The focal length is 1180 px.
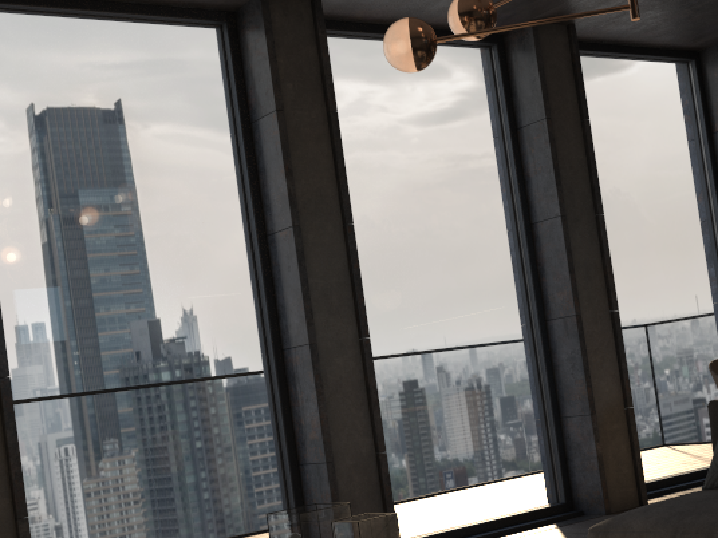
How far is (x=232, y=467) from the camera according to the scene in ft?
19.3

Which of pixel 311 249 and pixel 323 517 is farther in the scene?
pixel 311 249

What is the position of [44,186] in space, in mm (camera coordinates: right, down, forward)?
(-1470, -382, 5582)

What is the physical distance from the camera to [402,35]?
4147mm

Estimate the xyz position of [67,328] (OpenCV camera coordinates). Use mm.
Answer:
(-1359, 280, 5519)

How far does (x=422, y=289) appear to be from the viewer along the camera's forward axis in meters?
6.79

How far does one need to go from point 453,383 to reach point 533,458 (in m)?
0.75

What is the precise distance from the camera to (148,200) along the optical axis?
5.88m

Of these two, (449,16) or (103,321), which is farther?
(103,321)

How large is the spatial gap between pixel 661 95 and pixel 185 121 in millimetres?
3746

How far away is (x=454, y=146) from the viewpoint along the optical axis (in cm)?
711

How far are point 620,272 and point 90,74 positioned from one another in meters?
3.73

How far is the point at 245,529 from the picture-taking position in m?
5.87

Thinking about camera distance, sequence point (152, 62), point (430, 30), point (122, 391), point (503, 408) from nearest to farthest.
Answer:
point (430, 30)
point (122, 391)
point (152, 62)
point (503, 408)

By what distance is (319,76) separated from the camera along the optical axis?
20.6 feet

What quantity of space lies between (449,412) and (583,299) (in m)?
1.13

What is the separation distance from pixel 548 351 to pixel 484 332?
1.61 feet

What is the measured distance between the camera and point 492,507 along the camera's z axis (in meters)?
6.82

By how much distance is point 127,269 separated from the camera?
5.75 metres

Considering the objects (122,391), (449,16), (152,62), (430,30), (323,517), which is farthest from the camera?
(152,62)

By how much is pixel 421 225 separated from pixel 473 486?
5.05ft

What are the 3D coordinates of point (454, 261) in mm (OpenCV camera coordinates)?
(563, -41, 6961)

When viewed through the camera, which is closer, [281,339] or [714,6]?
[281,339]
